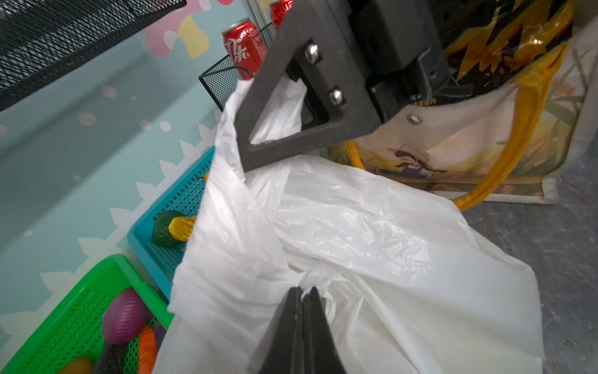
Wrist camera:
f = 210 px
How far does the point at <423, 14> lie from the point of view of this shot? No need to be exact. 8 cm
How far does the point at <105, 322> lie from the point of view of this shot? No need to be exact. 32 cm
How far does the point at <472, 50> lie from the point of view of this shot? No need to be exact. 21 cm
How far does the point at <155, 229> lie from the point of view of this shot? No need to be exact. 40 cm
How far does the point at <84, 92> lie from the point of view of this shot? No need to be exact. 35 cm
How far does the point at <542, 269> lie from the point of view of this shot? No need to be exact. 23 cm
